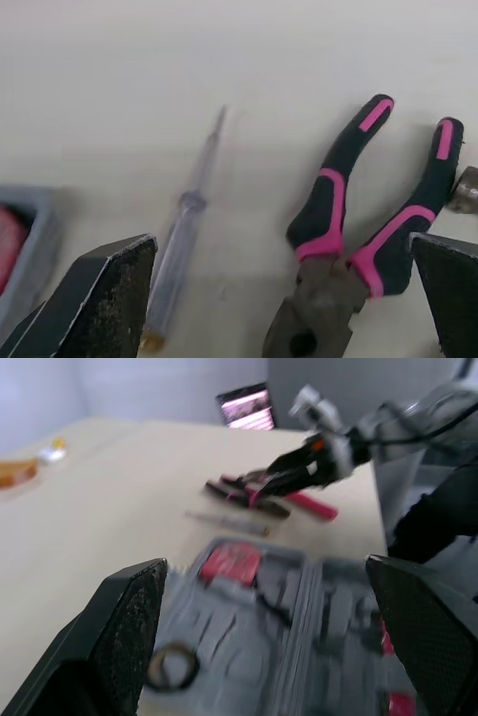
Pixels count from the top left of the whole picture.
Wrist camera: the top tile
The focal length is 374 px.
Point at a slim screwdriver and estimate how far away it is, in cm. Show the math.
Location: (180, 244)
Edge pixels: (171, 224), (198, 232)
Size in pixels = √((198 − 171)² + (232 − 224)²) = 28 px
True size ≈ 1.3 cm
Distance from the camera = focal length × true size ÷ size in pixels = 374 × 1.3 ÷ 28 = 17.4 cm
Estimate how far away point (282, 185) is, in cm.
18.2
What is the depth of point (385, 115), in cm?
18.5
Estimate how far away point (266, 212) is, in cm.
17.5
